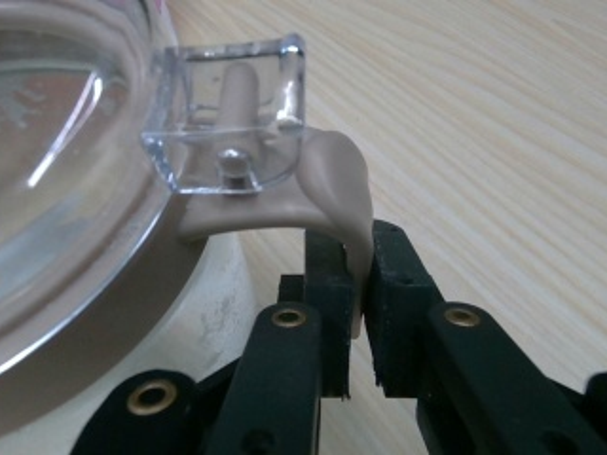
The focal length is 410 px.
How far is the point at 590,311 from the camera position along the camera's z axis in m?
0.140

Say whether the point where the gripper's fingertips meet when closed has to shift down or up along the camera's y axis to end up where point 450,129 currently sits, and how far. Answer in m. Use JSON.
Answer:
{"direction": "up", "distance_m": 0.050}

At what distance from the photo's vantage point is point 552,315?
139mm

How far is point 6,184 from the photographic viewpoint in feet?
0.548

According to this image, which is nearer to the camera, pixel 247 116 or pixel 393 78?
pixel 247 116

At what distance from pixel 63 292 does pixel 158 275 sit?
0.017 m

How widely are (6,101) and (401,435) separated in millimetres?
190

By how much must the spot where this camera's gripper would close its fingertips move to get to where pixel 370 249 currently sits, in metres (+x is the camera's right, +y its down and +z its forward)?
(0.002, -0.002, -0.026)

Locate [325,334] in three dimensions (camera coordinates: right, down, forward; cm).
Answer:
(0.4, 2.0, 7.7)

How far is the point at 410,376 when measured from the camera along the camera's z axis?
78 mm

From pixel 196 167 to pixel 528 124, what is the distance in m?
0.165

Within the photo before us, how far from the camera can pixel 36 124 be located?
16.6 cm

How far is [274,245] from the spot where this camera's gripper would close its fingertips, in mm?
44

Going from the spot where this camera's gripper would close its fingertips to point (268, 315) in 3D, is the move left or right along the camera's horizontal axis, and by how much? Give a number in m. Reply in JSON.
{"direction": "left", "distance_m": 0.018}

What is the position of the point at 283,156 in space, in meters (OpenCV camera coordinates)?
(-0.004, -0.014, 0.081)

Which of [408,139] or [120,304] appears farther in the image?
[408,139]

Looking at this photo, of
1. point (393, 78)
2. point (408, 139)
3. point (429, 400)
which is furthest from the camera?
point (393, 78)

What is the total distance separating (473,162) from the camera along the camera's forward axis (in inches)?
6.84

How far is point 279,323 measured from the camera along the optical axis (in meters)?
0.071

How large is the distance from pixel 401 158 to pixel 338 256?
100 millimetres

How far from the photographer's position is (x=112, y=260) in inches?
3.10

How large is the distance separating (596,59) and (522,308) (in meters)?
0.152

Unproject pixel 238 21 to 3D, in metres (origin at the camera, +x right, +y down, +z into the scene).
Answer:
(-0.036, -0.113, 0.225)

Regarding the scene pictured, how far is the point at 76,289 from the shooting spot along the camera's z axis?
7.7cm

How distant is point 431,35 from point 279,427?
22.2 centimetres

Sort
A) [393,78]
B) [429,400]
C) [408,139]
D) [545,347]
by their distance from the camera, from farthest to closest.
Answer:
1. [393,78]
2. [408,139]
3. [545,347]
4. [429,400]

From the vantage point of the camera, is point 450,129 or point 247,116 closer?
point 247,116
